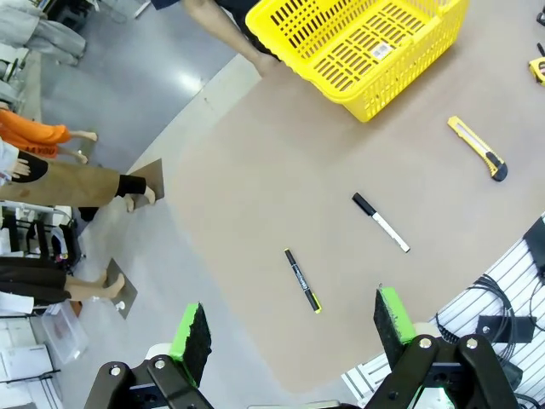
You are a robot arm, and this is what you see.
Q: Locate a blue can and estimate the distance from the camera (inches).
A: I can't tell, because I don't see any blue can.
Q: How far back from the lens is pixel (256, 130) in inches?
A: Judging by eye, pixel (256, 130) is 25.4 inches from the camera.
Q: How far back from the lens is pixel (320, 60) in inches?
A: From the lens, pixel (320, 60) is about 23.3 inches away.
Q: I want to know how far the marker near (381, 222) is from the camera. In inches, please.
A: The distance from the camera to the marker near (381, 222) is 20.0 inches.
